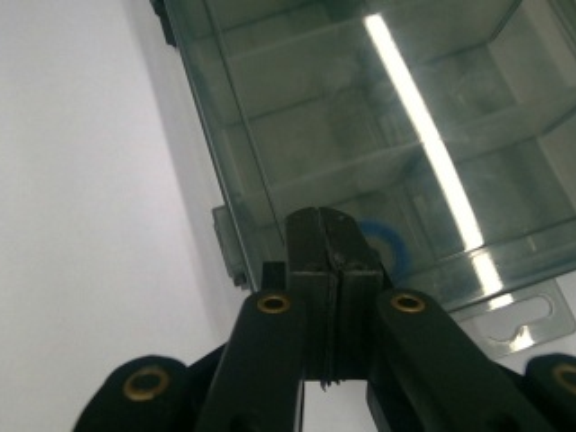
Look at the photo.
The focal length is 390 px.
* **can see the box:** Yes.
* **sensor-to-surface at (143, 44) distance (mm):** 183
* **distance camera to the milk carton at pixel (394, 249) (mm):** Not visible.
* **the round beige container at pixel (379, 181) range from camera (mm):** Can't see any round beige container.
